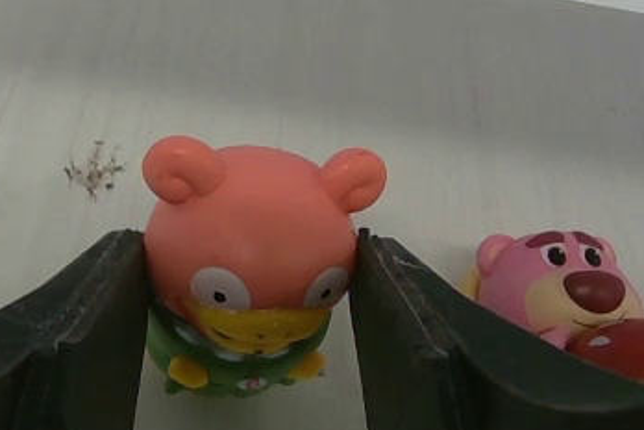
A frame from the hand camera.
1. If a divider is placed between the salmon toy near (248, 238) and the pink bear toy near (557, 284), on which side of it in the image does the pink bear toy near (557, 284) end up, left or right?
Right.
2. If the pink bear toy near (557, 284) were pushed a little toward the left edge of the frame, would it get farther from the centre?
No.
